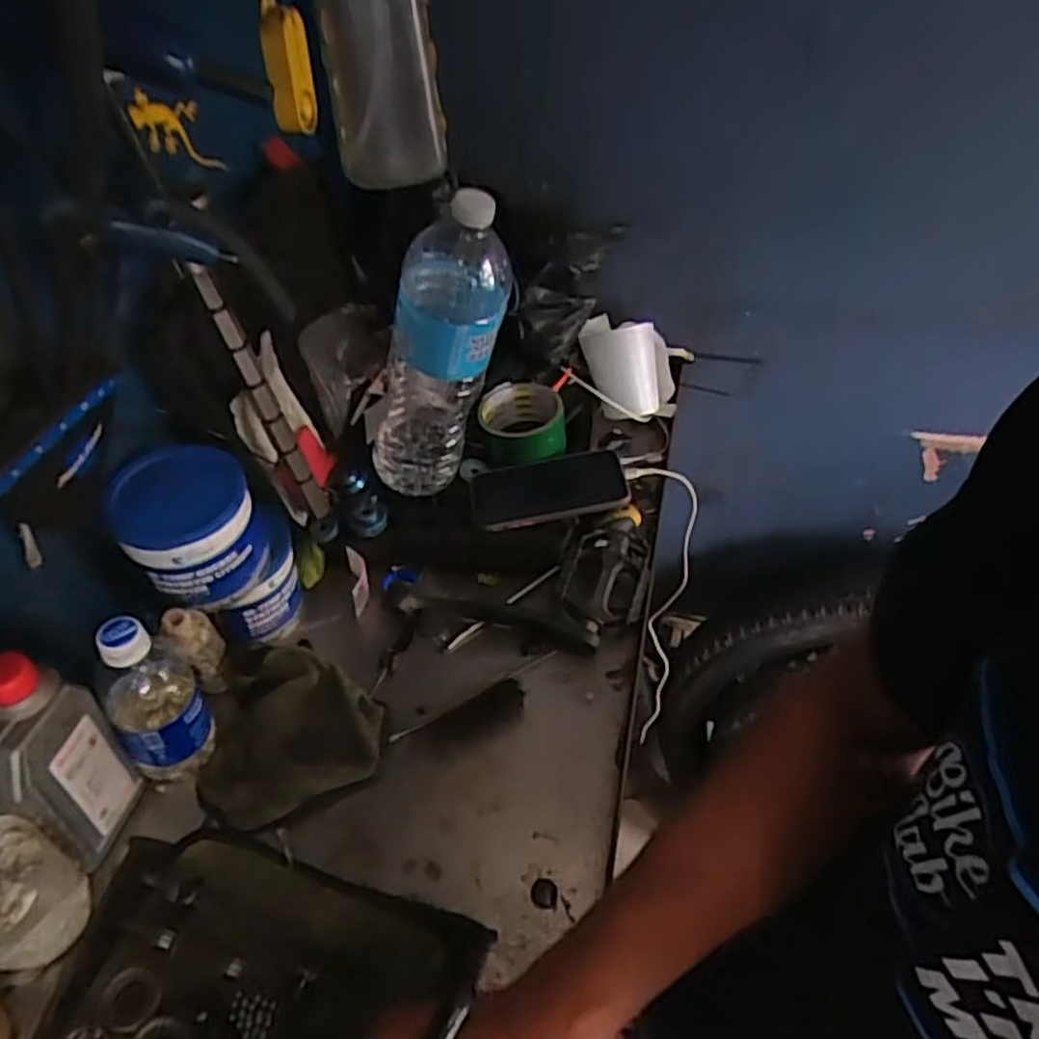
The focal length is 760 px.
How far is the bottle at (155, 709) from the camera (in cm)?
56.9
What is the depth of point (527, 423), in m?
0.77
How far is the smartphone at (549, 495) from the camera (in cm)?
74.4
